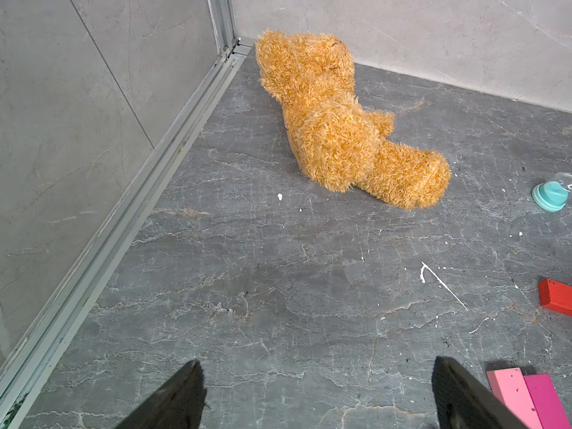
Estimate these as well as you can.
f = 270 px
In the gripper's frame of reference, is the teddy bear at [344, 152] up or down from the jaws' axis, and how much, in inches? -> up by 1.7
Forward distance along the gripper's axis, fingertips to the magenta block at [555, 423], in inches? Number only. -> 3.2
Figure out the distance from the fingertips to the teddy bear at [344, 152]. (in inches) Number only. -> 6.2
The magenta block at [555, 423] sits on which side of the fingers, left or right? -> right
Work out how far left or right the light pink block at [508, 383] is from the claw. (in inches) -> right by 7.2
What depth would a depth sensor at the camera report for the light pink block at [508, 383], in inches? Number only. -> 10.1
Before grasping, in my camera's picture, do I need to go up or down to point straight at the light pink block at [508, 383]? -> down
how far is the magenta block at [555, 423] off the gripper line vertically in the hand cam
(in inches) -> down by 6.9
